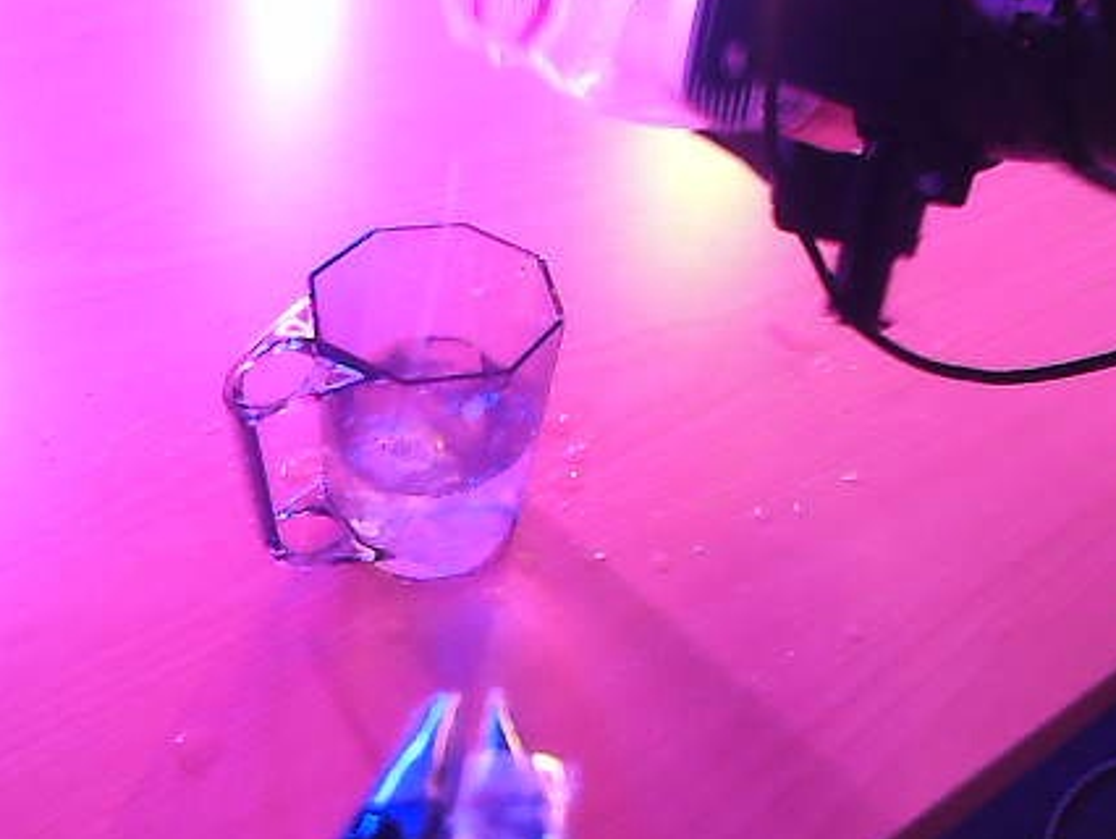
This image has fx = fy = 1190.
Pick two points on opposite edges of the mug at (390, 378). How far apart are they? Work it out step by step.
Real span ≈ 11.9 cm
Edges: (346, 562), (428, 226)
Apparent span = √((428 - 346)² + (562 - 226)²) = 346 px
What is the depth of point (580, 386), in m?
0.499
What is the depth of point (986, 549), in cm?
45.1
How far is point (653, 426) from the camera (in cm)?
48.6
